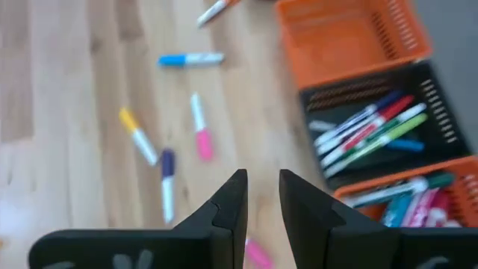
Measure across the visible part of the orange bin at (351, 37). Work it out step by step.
Physical size ≈ 15.3 cm
Opposite edges: (284, 46), (413, 15)
Size in pixels = √((413 - 284)² + (46 - 15)²) = 133 px
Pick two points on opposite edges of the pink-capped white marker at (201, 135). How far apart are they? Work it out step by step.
Physical size ≈ 9.2 cm
Opposite edges: (194, 92), (206, 160)
Size in pixels = √((206 - 194)² + (160 - 92)²) = 69 px
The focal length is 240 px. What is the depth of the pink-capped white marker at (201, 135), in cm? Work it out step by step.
Distance = focal length × physical size / size in pixels = 240 × 9.2 / 69 = 32.0 cm
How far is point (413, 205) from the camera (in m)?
0.26
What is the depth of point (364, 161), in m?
0.29
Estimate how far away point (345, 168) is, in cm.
28.7
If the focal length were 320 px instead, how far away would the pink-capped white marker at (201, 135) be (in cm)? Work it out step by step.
Distance = focal length × physical size / size in pixels = 320 × 9.2 / 69 = 42.7 cm
